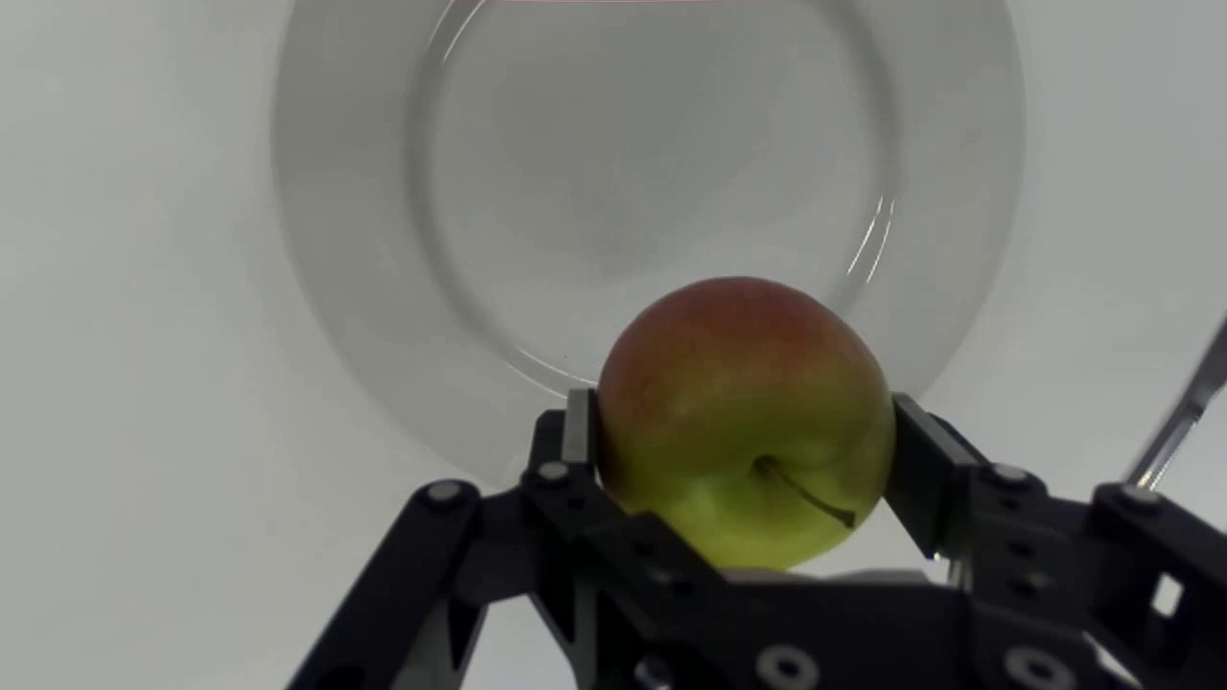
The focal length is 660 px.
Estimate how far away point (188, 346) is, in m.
0.241
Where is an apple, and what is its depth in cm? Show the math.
Position in the image: (738, 382)
Edge pixels: (616, 340), (876, 503)
Span in pixels = sqrt((876 - 616)^2 + (503 - 340)^2) = 307 px
Physical span: about 6.8 cm
Distance = focal length * physical span / span in pixels = 660 * 6.8 / 307 = 14.6 cm
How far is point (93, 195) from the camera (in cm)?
23.1
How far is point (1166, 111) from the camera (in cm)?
25.3
